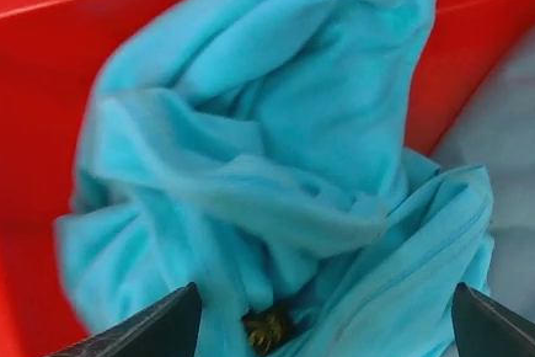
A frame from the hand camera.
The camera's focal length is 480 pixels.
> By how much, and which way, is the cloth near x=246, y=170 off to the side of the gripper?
left by 2.2 cm
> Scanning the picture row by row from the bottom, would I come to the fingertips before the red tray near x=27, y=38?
yes
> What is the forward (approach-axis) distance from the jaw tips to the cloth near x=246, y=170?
2.4 cm
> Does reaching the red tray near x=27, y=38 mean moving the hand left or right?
left
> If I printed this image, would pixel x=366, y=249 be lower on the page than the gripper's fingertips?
no
